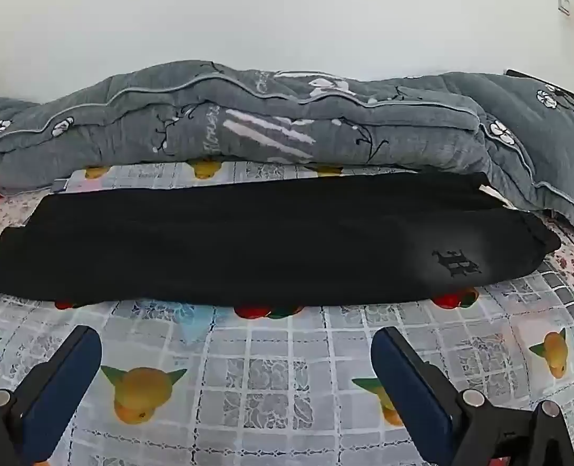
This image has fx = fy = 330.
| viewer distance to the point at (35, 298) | 12.8 in |
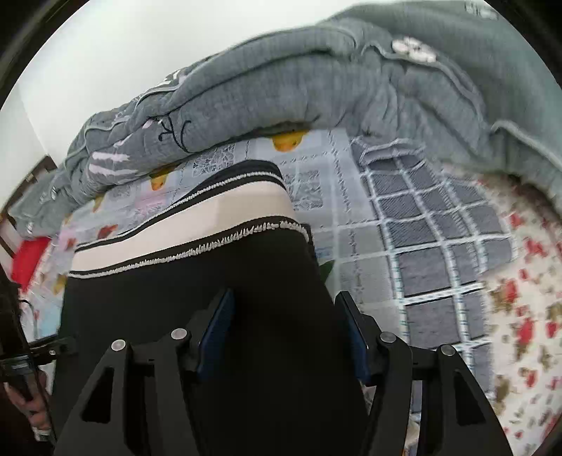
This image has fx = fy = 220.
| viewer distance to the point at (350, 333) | 3.4 in |
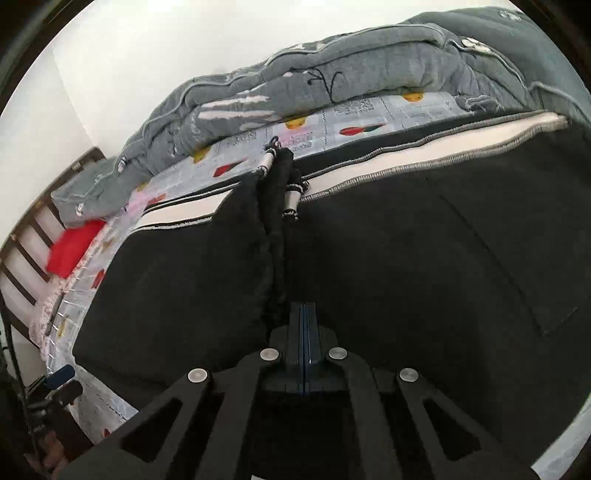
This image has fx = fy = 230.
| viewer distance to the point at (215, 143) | 19.0 in |
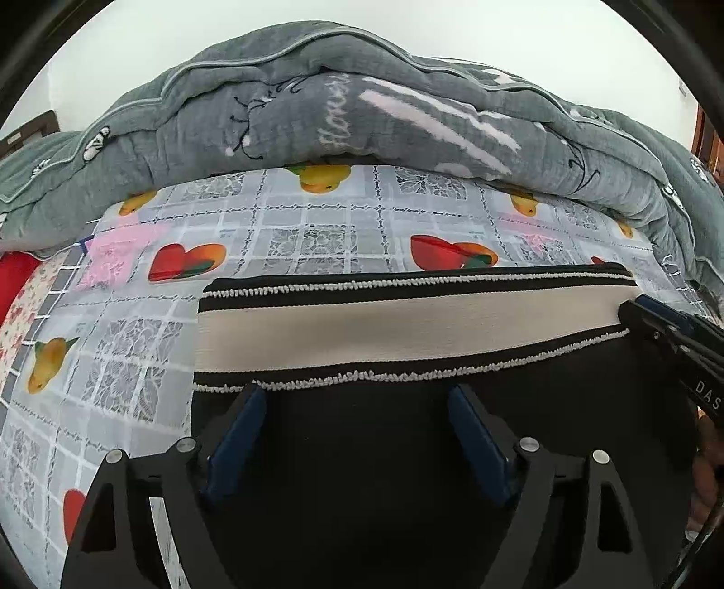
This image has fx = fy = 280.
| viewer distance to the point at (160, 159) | 10.4 in |
